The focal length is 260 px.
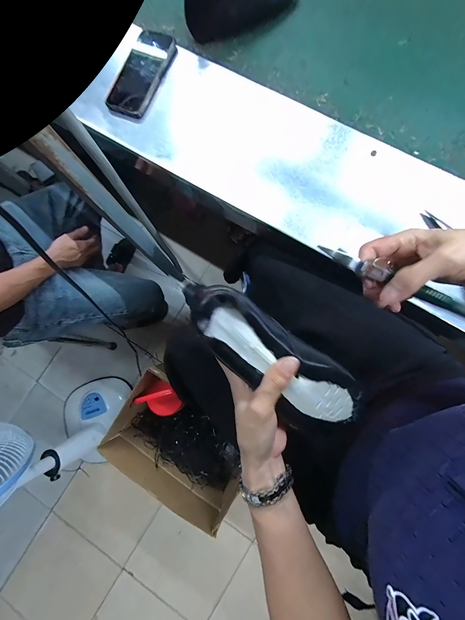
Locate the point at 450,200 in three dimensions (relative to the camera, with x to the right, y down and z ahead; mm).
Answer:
(386, -194, 456)

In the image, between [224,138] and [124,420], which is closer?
[224,138]

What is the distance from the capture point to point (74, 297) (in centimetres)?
69.5

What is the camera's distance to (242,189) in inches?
18.09

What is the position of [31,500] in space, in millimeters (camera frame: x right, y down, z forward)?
(-934, 884, 1196)

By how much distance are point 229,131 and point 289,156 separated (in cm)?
12.5

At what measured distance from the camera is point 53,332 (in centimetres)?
72.2

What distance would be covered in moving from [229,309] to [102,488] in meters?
1.359

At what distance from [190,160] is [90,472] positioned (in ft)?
4.468

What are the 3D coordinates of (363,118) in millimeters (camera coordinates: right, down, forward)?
(247, -361, 484)

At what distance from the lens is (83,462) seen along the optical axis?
116.8cm

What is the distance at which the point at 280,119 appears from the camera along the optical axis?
1.541 feet

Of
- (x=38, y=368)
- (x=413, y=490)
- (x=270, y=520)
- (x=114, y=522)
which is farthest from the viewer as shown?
(x=38, y=368)

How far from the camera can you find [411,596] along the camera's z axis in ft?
0.515

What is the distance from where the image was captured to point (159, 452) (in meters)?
0.953

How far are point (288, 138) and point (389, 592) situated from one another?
575 mm

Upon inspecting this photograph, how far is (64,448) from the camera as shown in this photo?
1.140 m

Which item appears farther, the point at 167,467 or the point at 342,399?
the point at 167,467

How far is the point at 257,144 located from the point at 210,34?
0.952ft

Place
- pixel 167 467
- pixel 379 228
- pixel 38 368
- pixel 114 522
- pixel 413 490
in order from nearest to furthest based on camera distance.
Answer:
pixel 413 490 < pixel 379 228 < pixel 167 467 < pixel 114 522 < pixel 38 368

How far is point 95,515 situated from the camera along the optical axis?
1.139 meters

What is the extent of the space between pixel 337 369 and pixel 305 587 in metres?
0.206

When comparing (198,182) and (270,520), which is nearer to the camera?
(270,520)
